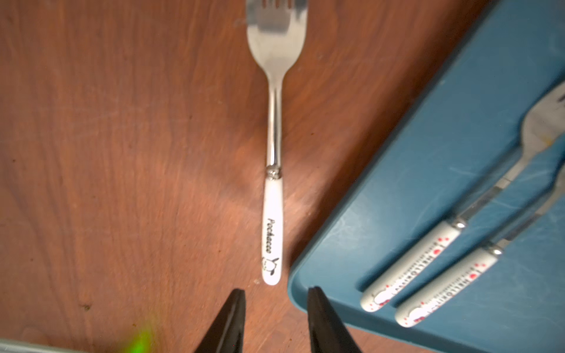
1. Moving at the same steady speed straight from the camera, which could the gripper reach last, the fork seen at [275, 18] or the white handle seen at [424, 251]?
The white handle.
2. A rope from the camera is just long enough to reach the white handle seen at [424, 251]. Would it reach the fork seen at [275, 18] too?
Yes.
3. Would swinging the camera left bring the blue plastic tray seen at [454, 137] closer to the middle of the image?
No.
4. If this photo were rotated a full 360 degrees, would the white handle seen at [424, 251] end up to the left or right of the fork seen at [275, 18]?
Right.
